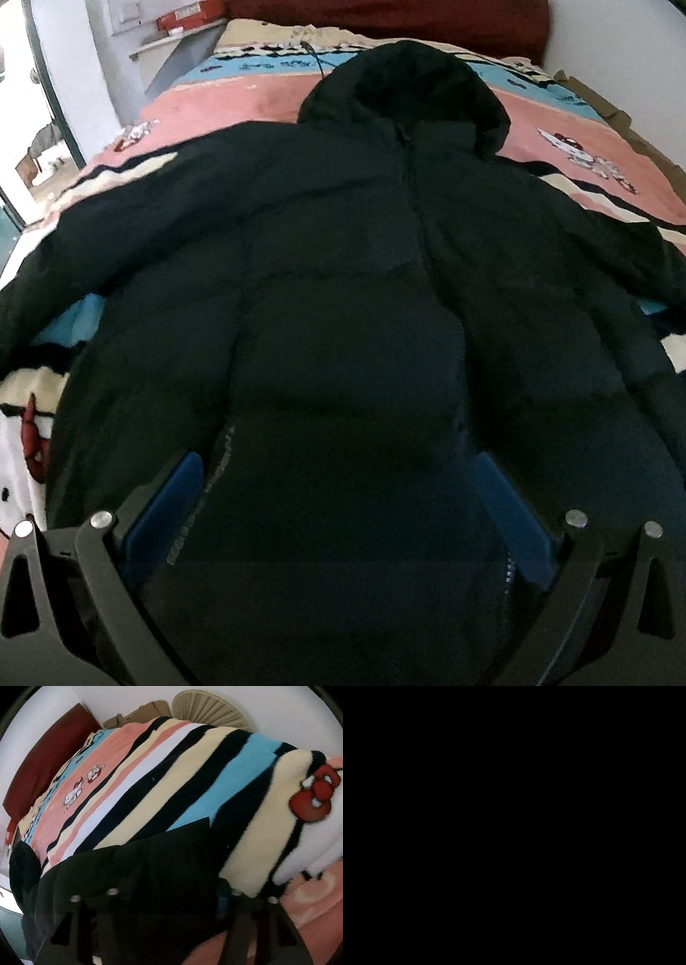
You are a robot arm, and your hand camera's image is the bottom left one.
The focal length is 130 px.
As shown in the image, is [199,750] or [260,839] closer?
[260,839]

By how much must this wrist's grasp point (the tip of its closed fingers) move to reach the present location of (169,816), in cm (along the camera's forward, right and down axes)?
(3.0, -0.7, -5.6)

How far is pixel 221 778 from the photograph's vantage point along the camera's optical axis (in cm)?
13.8

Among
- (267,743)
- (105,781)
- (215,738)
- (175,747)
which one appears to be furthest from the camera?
(105,781)

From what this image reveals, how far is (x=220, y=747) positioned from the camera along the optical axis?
0.495ft

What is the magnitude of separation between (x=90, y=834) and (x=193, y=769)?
0.693 feet

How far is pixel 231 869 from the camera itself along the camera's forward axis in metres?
0.102

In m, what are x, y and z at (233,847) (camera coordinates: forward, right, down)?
(0.107, 0.051, 0.013)

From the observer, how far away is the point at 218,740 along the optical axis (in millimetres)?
157

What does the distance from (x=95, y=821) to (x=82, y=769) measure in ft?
1.781

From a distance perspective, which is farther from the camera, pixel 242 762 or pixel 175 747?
pixel 175 747

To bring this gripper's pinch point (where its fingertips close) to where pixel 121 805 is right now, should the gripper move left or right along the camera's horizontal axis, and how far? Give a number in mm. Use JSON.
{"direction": "left", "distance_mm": 92}

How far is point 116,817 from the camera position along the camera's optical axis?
203 mm

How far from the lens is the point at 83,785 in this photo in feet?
1.255

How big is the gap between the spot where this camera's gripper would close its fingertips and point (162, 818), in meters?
0.066

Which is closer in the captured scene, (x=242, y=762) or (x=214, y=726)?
(x=242, y=762)

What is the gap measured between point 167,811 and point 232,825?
0.084m

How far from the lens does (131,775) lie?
23.2 centimetres

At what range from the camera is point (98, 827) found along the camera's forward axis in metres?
0.211

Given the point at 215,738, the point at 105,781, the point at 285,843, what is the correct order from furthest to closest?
the point at 105,781, the point at 215,738, the point at 285,843

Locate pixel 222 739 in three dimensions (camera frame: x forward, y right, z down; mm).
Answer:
(152, 71, -138)

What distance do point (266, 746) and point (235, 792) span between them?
89mm

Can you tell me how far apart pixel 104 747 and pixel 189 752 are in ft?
1.897

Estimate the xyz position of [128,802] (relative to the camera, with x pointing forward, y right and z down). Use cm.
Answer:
(20.3, -7.5, -5.0)

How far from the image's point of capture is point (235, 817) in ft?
0.375

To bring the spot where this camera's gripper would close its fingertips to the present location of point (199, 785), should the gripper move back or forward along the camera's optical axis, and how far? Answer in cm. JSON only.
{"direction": "forward", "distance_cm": 2.3}
